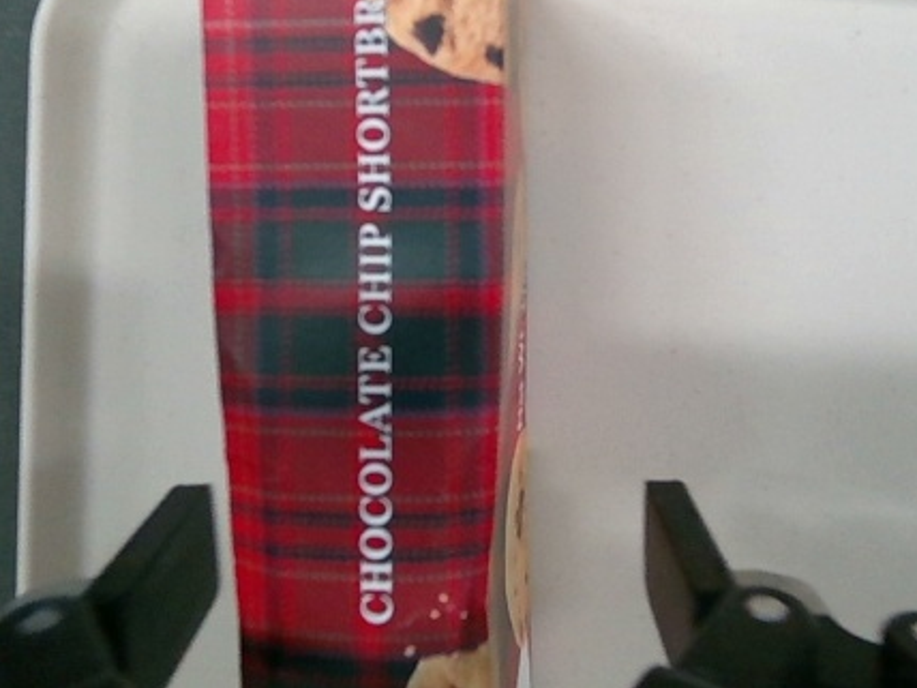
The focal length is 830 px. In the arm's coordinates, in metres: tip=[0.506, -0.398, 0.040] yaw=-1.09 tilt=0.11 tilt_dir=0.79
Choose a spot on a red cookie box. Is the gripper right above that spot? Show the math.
Red cookie box: pixel (369, 283)
Going straight down, the gripper lands at: (422, 493)
Error right in the picture ≈ -0.001 m
Error up in the picture ≈ 0.049 m
Picture right, in the arm's axes = (cos(yaw), sin(yaw)) = (cos(-1.09), sin(-1.09)) = (0.462, -0.887)
Picture up, in the arm's axes = (-sin(yaw), cos(yaw)) = (0.887, 0.462)
Move = error right × picture right + error up × picture up = -0.001 × (0.462, -0.887) + 0.049 × (0.887, 0.462) = (0.043, 0.024) m
Target = tip + move = (0.506, -0.398) + (0.043, 0.024) = (0.549, -0.374) m
Length of the move = √(0.043² + 0.024²) = 0.049 m
Lined up (within 0.02 m)? 0.049 ≥ 0.02, so no
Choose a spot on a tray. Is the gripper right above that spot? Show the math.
Tray: pixel (823, 238)
Going straight down, the gripper lands at: (422, 493)
Error right in the picture ≈ 0.090 m
Error up in the picture ≈ 0.047 m
Picture right, in the arm's axes = (cos(yaw), sin(yaw)) = (cos(-1.09), sin(-1.09)) = (0.462, -0.887)
Picture up, in the arm's axes = (-sin(yaw), cos(yaw)) = (0.887, 0.462)
Move = error right × picture right + error up × picture up = 0.090 × (0.462, -0.887) + 0.047 × (0.887, 0.462) = (0.083, -0.058) m
Target = tip + move = (0.506, -0.398) + (0.083, -0.058) = (0.589, -0.456) m
Length of the move = √(0.083² + (-0.058)²) = 0.101 m
Lined up (within 0.02 m)? 0.101 ≥ 0.02, so no
